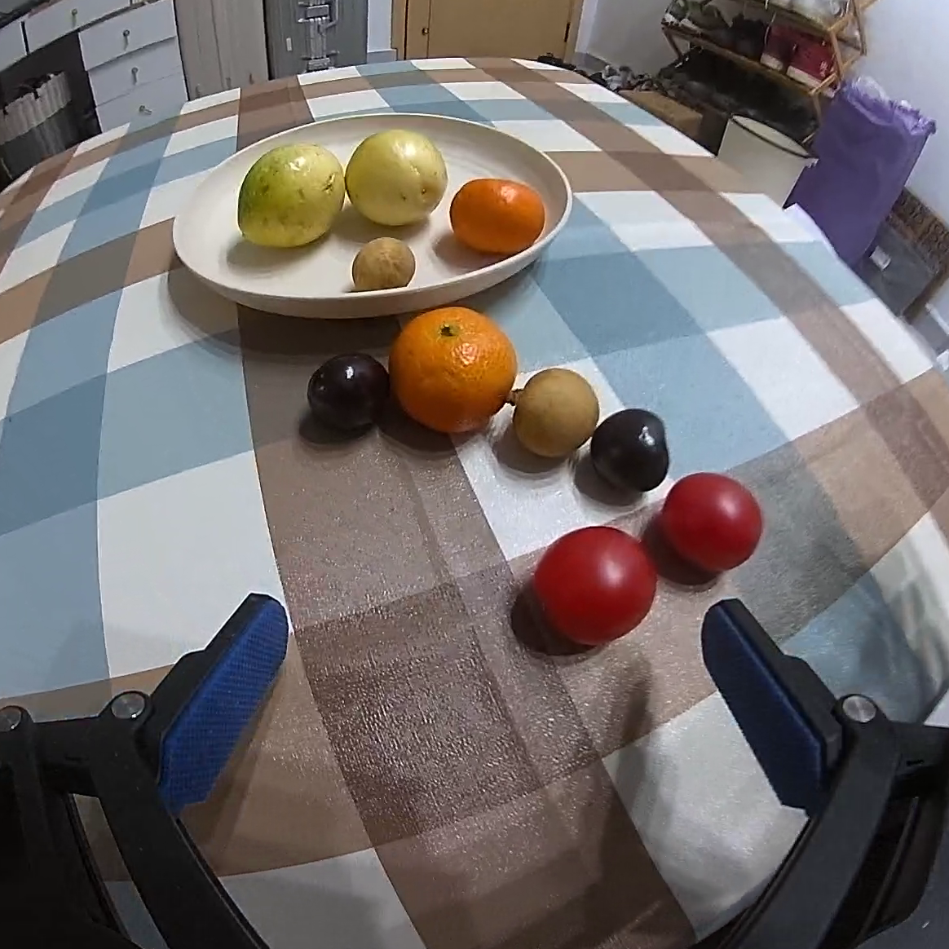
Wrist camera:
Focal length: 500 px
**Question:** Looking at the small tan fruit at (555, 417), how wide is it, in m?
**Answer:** 0.028 metres

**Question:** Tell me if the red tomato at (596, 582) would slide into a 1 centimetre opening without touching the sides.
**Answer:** No

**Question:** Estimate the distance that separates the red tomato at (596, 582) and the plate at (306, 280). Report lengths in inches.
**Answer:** 6.7 inches

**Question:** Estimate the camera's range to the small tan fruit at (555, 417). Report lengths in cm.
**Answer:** 14.7 centimetres

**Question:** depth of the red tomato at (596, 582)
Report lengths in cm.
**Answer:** 11.6 centimetres

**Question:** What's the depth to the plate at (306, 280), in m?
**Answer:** 0.198 metres

